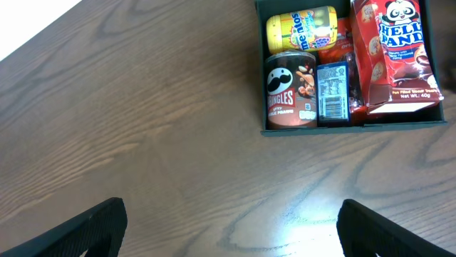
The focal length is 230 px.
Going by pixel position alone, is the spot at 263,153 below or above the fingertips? above
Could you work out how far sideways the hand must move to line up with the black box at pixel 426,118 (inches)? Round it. right by 9 in
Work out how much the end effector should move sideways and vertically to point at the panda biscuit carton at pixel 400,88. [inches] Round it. right by 7 in; up by 0 in
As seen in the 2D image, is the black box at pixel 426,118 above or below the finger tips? above
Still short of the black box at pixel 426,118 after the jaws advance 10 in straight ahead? no
